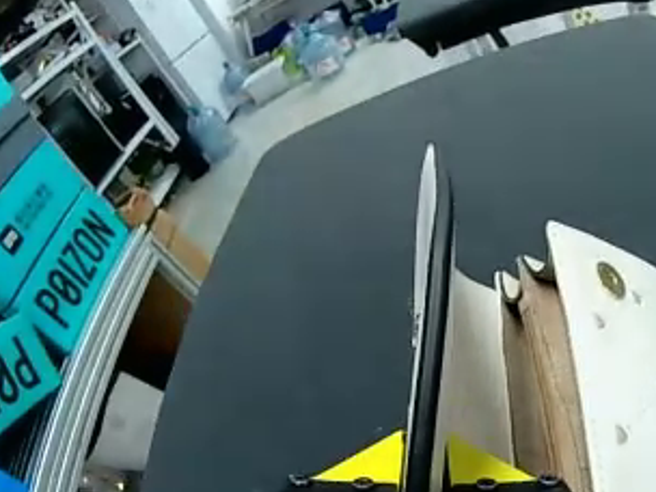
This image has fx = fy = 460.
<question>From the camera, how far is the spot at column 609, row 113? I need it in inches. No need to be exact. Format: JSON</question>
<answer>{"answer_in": 16}</answer>
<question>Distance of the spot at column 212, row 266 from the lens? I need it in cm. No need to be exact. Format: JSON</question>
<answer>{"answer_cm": 63}</answer>
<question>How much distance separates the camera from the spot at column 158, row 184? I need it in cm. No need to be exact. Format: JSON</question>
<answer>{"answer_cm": 365}</answer>
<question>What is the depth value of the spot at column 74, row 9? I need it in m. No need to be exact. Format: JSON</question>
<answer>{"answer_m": 2.83}</answer>
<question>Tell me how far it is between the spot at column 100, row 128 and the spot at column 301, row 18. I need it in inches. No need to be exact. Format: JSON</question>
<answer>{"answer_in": 92}</answer>
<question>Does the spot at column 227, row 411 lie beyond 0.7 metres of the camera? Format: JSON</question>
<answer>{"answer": false}</answer>
